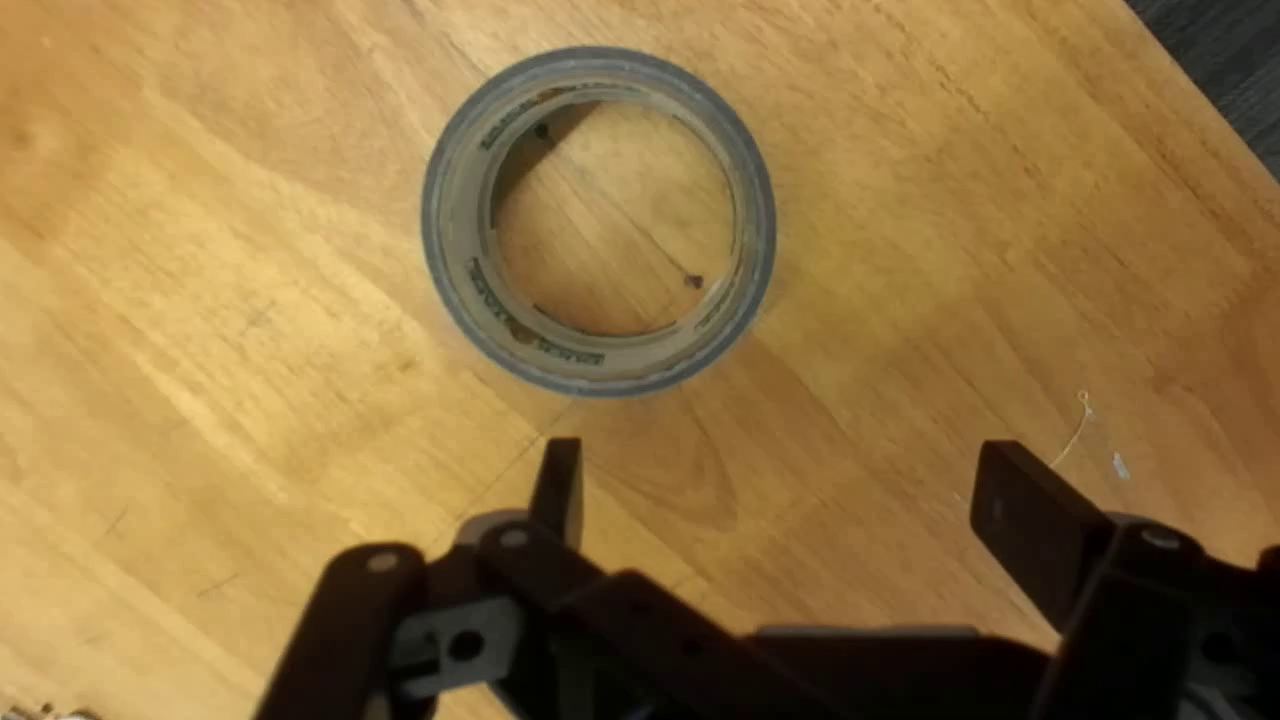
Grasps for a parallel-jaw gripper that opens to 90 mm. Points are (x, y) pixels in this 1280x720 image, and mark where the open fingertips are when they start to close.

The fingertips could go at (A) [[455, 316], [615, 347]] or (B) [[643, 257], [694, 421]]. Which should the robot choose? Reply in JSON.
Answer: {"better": "B", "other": "finger_hits_object"}

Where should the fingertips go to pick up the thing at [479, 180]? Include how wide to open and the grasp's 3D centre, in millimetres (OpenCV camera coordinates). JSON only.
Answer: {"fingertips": [[651, 291], [710, 380]], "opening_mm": 33, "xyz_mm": [12, -9, 224]}

